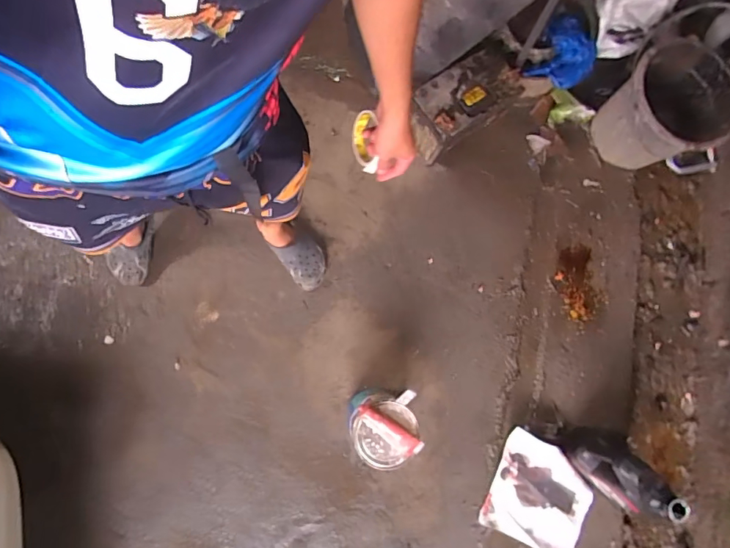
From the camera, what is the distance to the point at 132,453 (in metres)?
1.21

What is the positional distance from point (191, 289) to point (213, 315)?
0.10 metres

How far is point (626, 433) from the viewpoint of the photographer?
4.281 ft

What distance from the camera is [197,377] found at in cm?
124.8

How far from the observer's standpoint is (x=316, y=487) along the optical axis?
125.2cm

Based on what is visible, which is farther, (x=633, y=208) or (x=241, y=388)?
(x=633, y=208)

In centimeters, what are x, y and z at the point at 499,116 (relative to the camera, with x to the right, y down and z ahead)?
(41.8, -48.8, 142.7)

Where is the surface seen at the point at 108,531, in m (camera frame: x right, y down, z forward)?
(-0.668, 0.669, 1.189)

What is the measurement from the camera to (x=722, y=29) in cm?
130.5

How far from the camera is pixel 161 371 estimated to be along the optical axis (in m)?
1.24

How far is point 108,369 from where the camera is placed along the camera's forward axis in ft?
4.11

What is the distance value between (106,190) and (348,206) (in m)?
0.89

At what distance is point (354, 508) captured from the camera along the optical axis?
1.25 metres

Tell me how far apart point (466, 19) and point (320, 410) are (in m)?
1.08

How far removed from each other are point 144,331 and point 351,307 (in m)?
0.57

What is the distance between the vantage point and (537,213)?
1406mm

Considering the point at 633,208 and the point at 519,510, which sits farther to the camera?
the point at 633,208

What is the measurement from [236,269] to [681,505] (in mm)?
1231

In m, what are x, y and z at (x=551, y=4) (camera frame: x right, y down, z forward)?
(0.475, -0.686, 1.175)

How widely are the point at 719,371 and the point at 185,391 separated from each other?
148.0 centimetres

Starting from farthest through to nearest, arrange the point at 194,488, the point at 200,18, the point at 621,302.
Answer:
the point at 621,302
the point at 194,488
the point at 200,18

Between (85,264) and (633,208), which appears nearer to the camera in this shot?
(85,264)

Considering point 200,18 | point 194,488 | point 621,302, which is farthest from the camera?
point 621,302
